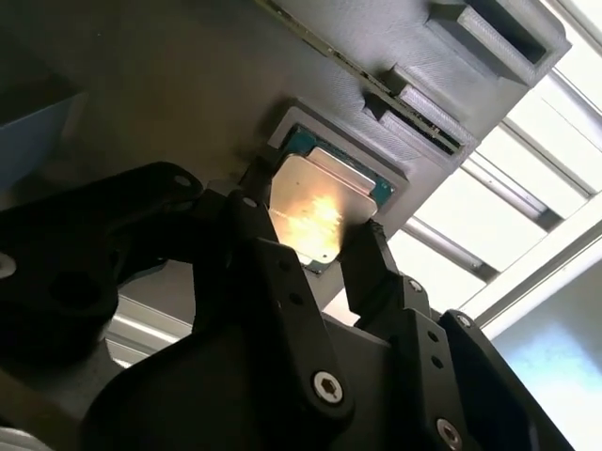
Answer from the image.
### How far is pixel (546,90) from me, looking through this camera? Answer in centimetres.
Pixel (546,90) sits about 15 cm away.

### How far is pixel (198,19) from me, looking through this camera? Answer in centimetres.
Pixel (198,19) sits about 13 cm away.

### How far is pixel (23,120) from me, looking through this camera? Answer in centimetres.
Pixel (23,120) sits about 11 cm away.

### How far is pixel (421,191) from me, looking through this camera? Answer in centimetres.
Pixel (421,191) sits about 16 cm away.

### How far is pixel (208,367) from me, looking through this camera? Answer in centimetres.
Pixel (208,367) sits about 7 cm away.

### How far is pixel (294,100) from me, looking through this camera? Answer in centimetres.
Pixel (294,100) sits about 14 cm away.

